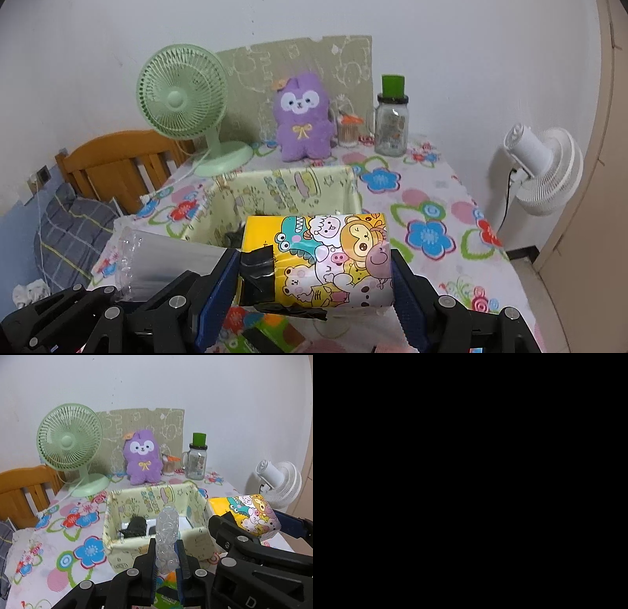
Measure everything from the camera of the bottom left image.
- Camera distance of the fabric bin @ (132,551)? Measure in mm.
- Roughly 205 mm from the viewpoint.
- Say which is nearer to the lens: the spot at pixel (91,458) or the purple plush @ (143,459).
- Closer: the spot at pixel (91,458)
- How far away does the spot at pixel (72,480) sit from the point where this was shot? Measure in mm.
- 644 mm or so.
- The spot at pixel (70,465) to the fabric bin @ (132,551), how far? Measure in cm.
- Around 36.0 cm.
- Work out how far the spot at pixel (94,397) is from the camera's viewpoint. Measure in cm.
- 52.5 cm or so.
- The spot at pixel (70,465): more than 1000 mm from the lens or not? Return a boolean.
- False
